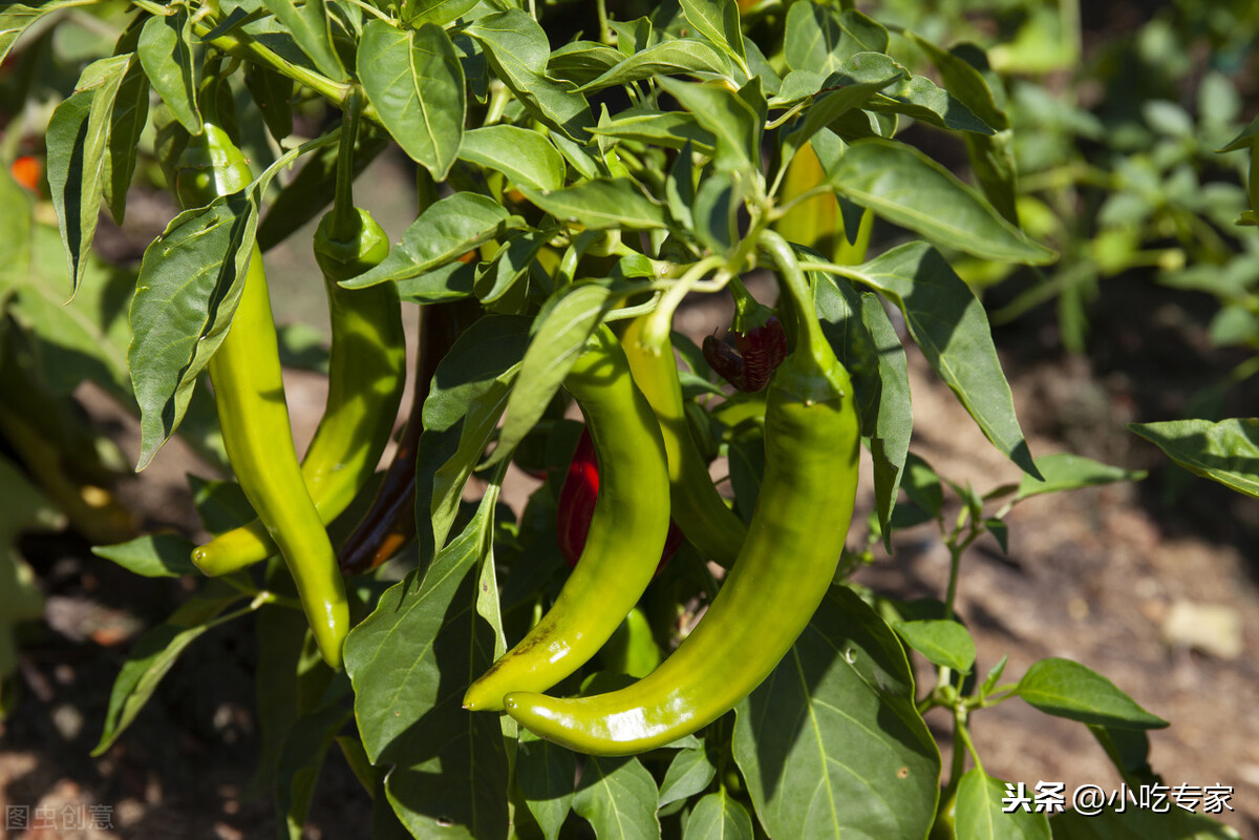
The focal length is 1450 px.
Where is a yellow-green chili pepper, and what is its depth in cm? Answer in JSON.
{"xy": [264, 411], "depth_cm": 40.4}
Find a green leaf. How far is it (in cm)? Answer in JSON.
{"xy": [185, 309], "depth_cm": 36.8}
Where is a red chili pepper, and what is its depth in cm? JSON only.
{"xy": [584, 506], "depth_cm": 40.7}
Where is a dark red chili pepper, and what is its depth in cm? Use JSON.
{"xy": [401, 471], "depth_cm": 44.5}
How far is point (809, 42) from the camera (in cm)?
40.3
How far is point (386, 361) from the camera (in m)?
0.412
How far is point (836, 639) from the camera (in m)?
0.404
